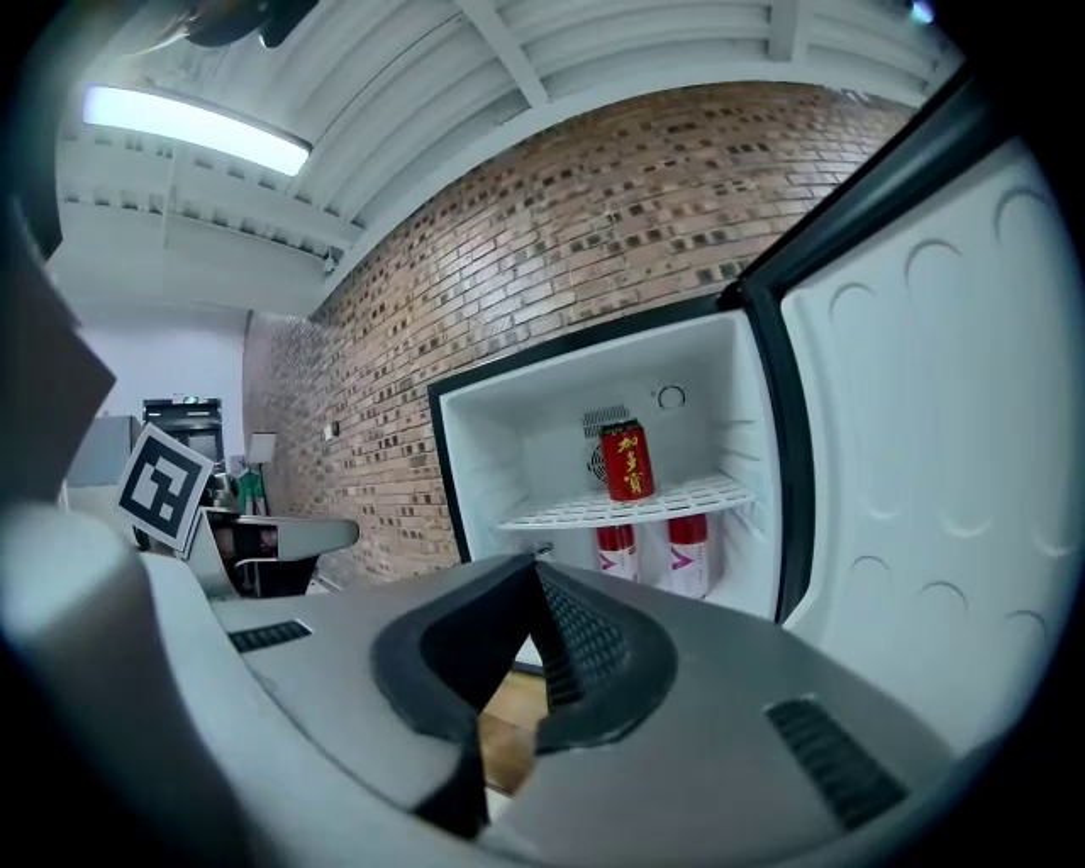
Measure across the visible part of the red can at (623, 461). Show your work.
True size ≈ 6.1 cm
Endpoints: (605, 465), (649, 457)
Apparent size = √((649 − 605)² + (465 − 457)²) = 45 px
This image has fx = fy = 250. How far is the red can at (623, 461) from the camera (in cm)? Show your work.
Distance = focal length × true size ÷ apparent size = 250 × 6.1 ÷ 45 = 33.9 cm
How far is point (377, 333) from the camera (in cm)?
117.1
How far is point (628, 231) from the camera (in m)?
0.68
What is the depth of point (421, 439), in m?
1.08
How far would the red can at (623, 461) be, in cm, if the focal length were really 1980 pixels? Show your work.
Distance = focal length × true size ÷ apparent size = 1980 × 6.1 ÷ 45 = 268.4 cm
